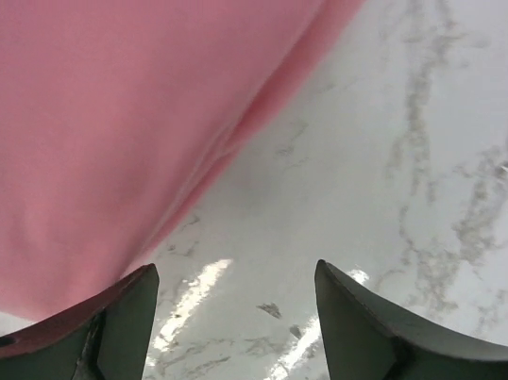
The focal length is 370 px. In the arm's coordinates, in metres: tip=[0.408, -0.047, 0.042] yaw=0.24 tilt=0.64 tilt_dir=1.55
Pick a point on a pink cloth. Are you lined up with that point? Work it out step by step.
Pink cloth: at (87, 118)
Where the gripper would land if it went straight down: (223, 251)
Offset right in the picture ~ -0.055 m
Offset up in the picture ~ 0.061 m
Picture right, in the arm's axes = (cos(yaw), sin(yaw)) = (cos(0.24), sin(0.24)) = (0.971, 0.238)
Picture up, in the arm's axes = (-sin(yaw), cos(yaw)) = (-0.238, 0.971)
Move = offset right * picture right + offset up * picture up = -0.055 * (0.971, 0.238) + 0.061 * (-0.238, 0.971) = (-0.068, 0.046) m
Target = tip + move = (0.408, -0.047) + (-0.068, 0.046) = (0.340, -0.001) m
Distance to move = sqrt((-0.068)**2 + 0.046**2) = 0.082 m
Lined up (within 0.02 m)? 0.082 >= 0.02, so no
